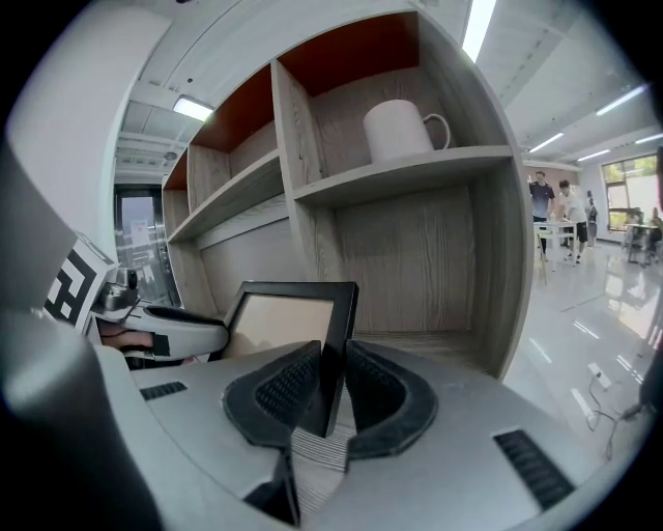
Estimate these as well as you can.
distant one of point <387, 280>, point <286, 239>: point <286, 239>
depth excess of point <380, 255> over the mug at pixel <399, 129> (millimeters): 139
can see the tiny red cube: NO
point <350, 254> depth value (millimeters): 302
